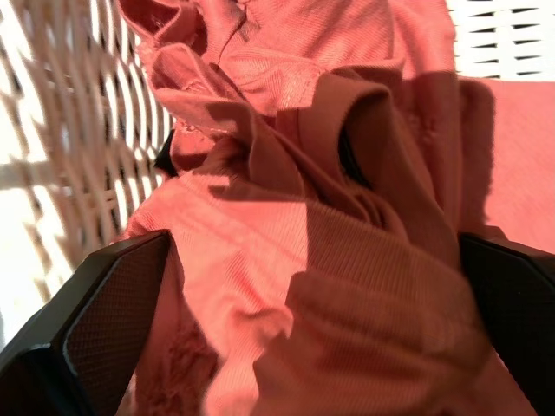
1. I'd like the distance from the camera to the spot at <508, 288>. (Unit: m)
0.074 m
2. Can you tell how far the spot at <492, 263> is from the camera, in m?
0.079 m
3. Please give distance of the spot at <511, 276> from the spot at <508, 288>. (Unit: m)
0.003 m
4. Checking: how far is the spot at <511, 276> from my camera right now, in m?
0.073 m
